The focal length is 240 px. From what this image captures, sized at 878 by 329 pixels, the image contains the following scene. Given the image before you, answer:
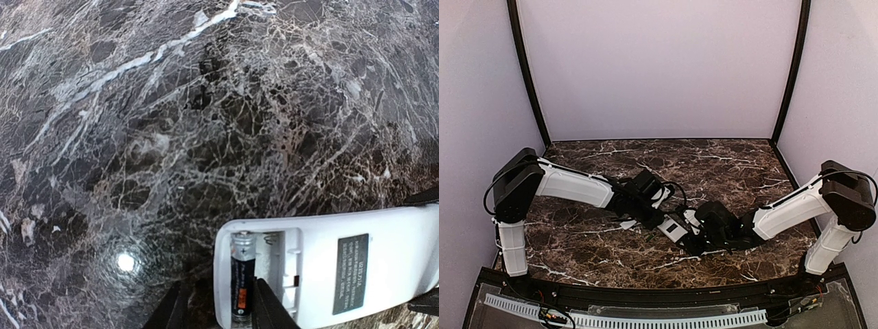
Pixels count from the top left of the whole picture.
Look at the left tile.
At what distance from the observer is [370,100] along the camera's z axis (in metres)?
0.112

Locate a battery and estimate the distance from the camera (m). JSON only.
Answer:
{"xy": [242, 281], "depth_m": 0.084}

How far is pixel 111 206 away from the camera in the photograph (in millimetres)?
104

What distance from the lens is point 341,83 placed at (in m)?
0.113

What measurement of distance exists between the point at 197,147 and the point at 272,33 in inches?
3.05

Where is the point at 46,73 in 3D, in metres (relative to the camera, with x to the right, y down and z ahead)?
(-0.103, -0.057, 0.113)

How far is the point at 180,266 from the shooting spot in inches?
3.99

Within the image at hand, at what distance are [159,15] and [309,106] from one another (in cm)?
10.0

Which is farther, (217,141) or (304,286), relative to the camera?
(217,141)

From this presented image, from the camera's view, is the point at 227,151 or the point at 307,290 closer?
the point at 307,290

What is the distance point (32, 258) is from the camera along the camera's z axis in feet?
0.327

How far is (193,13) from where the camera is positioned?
117 millimetres

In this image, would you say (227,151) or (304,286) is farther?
(227,151)

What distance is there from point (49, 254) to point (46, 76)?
106 mm

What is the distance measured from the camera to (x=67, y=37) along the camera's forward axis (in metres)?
0.116

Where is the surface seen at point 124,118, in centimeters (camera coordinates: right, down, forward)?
(-4.4, -2.3, 10.9)

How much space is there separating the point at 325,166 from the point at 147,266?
9.8 cm

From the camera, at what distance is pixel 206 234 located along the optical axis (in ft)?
0.339
